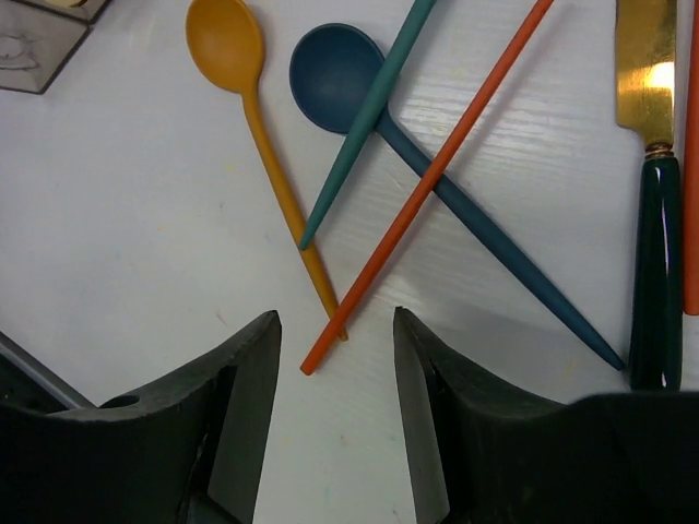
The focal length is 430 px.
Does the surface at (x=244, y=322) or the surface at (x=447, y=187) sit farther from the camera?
The surface at (x=244, y=322)
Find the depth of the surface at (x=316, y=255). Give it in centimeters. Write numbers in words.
Twenty-one centimetres
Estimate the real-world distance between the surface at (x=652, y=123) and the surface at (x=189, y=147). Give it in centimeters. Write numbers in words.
Twenty-one centimetres
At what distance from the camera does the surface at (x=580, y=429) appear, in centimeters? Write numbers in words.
Four centimetres
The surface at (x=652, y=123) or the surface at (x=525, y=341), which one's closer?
The surface at (x=652, y=123)
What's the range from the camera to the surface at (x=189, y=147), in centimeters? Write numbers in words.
Twenty-four centimetres
